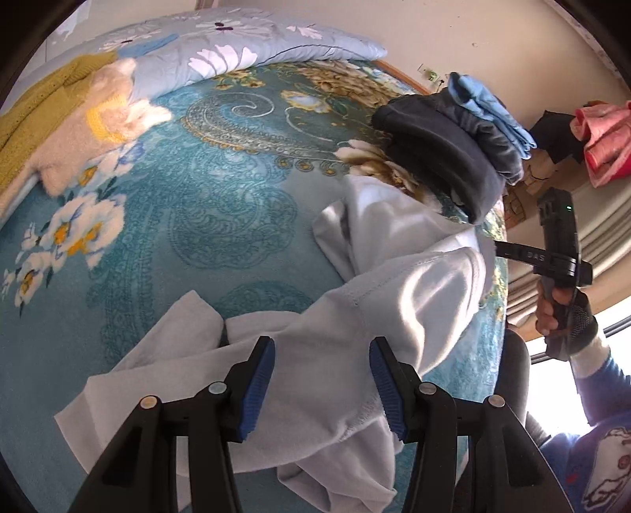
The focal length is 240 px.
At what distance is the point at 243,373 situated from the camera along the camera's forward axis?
85 millimetres

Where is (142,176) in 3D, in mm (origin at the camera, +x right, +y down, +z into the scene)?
(-178, -102, 181)

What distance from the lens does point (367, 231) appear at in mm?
198

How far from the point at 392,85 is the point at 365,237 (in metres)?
0.69

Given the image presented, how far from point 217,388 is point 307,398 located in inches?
2.24

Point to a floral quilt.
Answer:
(237,43)

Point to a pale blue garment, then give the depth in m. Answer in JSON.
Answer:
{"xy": [394, 284], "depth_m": 0.123}

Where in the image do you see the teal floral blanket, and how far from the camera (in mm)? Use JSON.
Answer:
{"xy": [197, 197], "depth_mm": 195}

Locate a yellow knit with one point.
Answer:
(47, 103)

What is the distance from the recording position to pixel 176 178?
7.63 inches

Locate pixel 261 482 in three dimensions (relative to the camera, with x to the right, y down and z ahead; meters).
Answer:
(-0.041, 0.145, 0.122)

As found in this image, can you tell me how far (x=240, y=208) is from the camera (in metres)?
0.21

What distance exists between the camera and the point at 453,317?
132 millimetres

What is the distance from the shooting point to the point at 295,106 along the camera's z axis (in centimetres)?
30.8

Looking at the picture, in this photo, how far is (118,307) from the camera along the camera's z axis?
0.14m

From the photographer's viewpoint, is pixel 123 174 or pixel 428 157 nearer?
pixel 123 174

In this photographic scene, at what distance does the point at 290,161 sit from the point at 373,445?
0.28 metres

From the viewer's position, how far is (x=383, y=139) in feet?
1.13

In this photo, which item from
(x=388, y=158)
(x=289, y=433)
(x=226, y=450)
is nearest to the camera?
(x=226, y=450)

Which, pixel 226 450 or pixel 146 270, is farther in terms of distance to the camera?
pixel 146 270

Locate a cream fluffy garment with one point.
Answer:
(91, 130)

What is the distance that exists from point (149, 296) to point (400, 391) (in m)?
0.18
